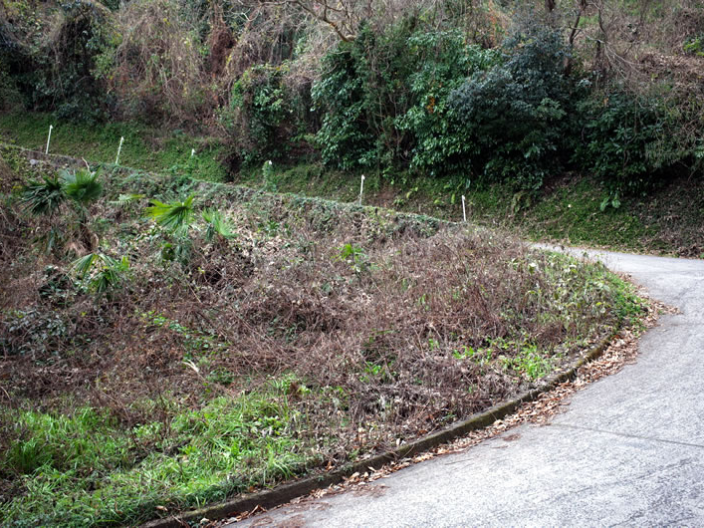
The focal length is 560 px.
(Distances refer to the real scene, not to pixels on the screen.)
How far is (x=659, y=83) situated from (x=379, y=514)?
16271mm

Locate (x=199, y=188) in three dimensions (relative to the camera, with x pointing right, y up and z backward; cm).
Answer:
(-457, 226, -1684)

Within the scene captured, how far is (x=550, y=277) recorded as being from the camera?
8.14 metres

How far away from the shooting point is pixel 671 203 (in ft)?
51.5

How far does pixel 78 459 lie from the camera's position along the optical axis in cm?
488

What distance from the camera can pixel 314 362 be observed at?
20.8 feet

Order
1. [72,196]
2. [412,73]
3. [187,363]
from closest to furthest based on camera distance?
1. [187,363]
2. [72,196]
3. [412,73]

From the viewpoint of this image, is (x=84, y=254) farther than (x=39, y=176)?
No

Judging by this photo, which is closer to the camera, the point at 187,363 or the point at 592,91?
the point at 187,363

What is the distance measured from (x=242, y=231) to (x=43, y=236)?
4.32 m

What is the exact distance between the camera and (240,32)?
26.3m

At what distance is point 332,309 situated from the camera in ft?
26.4

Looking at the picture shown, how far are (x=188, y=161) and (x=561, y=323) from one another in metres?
21.8

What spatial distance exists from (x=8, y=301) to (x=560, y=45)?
16258 millimetres

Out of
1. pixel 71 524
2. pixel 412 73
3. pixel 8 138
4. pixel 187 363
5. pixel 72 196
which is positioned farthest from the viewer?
pixel 8 138

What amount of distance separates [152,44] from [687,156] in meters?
22.8

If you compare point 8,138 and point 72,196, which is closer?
point 72,196

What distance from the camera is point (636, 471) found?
3933 mm

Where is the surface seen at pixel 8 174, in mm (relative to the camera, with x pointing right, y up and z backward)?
(-8758, 2274, -14458)

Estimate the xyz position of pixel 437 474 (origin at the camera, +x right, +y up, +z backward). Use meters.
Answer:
(0.68, -1.68, -4.40)

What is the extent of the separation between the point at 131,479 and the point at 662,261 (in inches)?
507

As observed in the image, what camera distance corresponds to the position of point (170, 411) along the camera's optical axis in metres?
5.83

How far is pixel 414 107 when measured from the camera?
1983 centimetres
